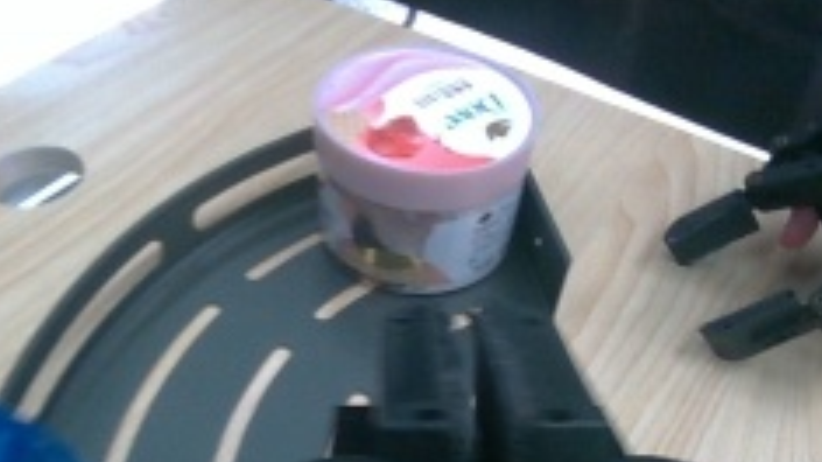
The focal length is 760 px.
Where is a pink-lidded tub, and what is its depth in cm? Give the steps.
Location: (428, 117)
Opposite edges: (323, 171), (526, 171)
Span in pixels = 526 − 323 = 203 px
Actual span ≈ 8.4 cm
Distance from the camera = focal length × actual span ÷ span in pixels = 760 × 8.4 ÷ 203 = 31.4 cm
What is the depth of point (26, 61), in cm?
153.9
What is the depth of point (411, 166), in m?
0.296
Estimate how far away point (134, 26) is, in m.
0.494
